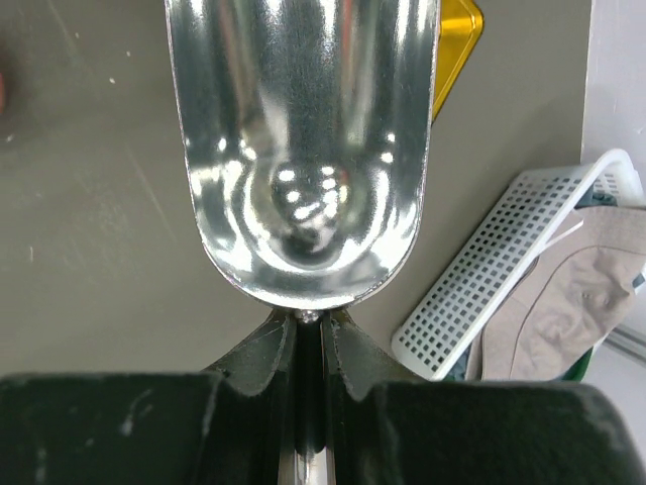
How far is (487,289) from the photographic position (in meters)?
0.40

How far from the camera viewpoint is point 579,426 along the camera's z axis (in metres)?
0.03

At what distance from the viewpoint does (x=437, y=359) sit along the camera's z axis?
39.8cm

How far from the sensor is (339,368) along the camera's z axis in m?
0.08

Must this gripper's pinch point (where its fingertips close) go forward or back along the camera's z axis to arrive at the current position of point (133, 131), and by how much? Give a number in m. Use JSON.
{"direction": "forward", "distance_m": 0.128}

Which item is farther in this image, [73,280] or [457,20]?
[457,20]

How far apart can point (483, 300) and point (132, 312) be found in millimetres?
327

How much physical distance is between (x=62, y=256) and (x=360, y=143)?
0.27 metres

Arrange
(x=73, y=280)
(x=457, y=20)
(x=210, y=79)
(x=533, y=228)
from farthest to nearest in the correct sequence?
(x=533, y=228)
(x=457, y=20)
(x=73, y=280)
(x=210, y=79)

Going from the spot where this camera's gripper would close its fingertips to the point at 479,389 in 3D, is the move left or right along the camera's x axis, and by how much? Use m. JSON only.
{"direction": "right", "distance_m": 0.017}

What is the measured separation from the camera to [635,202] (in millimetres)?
441

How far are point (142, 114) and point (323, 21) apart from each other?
0.23 m

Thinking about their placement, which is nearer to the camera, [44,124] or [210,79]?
[210,79]

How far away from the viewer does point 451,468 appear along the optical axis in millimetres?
30

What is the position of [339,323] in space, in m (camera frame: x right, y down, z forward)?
(0.005, 0.021, 0.107)

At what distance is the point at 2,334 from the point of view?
282mm

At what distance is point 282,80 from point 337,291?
54 millimetres

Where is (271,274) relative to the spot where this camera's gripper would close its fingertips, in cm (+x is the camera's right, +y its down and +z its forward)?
(-1.0, -1.3, -4.6)

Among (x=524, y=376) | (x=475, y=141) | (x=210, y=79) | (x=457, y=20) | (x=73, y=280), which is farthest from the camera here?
(x=524, y=376)

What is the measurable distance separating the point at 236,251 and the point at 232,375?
0.119ft

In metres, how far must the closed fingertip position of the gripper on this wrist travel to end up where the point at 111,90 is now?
0.22

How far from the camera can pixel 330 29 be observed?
8.9cm

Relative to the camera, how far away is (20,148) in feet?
0.82

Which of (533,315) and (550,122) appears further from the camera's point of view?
(550,122)

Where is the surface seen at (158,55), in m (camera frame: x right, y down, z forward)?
(-0.112, -0.130, 0.268)

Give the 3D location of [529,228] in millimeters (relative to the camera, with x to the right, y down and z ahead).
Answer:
(215, -18, 409)

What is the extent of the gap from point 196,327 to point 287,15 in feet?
1.03
